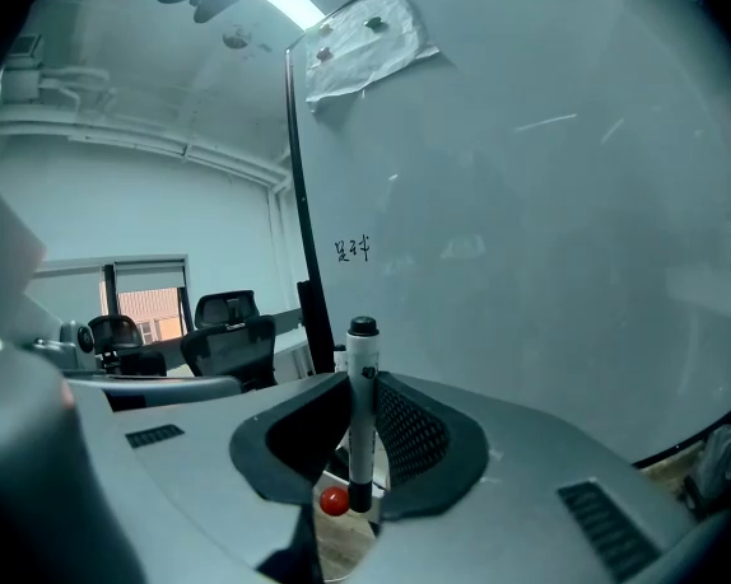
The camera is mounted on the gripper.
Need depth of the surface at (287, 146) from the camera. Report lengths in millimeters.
2093 mm
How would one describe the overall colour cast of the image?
A cool, blue-green tint.
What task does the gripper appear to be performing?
The gripper appears to be holding a marker in front of a whiteboard, possibly to write on it.
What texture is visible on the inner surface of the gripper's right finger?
A mesh-like grid of small holes.
